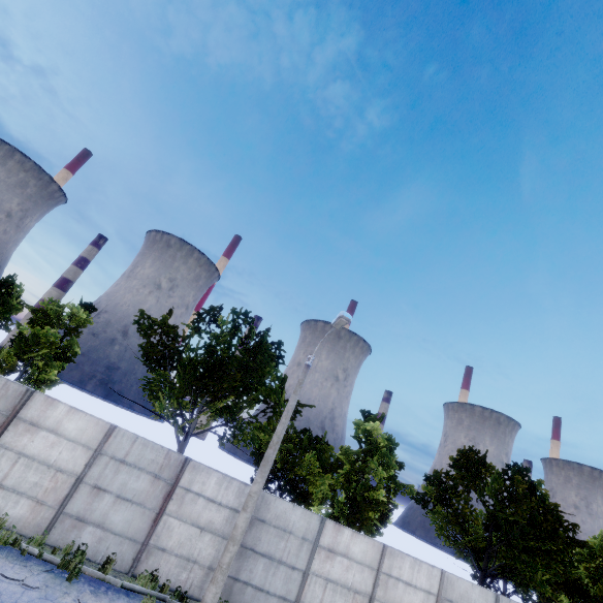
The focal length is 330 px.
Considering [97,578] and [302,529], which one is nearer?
[97,578]

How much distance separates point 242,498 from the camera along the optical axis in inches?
483

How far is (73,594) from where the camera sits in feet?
28.5

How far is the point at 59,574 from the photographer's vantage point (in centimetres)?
920

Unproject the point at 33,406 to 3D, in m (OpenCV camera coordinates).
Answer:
(-9.08, 3.58, 11.21)

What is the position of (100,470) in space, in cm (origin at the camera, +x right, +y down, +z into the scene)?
(-684, 579, 1126)

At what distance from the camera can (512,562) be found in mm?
18372

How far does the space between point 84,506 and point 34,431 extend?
2992 millimetres

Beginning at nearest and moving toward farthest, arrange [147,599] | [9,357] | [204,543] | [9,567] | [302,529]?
1. [9,567]
2. [147,599]
3. [204,543]
4. [302,529]
5. [9,357]

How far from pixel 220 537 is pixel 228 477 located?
1.91 metres

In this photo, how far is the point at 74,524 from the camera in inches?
419

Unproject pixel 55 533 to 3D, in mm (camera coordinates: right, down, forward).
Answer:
(-7775, 7352, 10422)

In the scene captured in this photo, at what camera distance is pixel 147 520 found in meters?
11.2

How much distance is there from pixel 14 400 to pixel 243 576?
9866 millimetres

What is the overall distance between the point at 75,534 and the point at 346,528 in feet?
31.2

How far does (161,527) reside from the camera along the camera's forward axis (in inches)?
444

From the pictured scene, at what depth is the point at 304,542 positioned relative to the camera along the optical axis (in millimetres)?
12492

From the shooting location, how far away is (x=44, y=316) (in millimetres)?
16337

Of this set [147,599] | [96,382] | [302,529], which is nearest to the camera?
[147,599]

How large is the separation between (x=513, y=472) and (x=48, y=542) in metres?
21.2

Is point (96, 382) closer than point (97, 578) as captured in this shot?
No

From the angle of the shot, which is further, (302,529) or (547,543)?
(547,543)

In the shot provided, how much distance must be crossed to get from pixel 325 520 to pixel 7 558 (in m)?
9.88
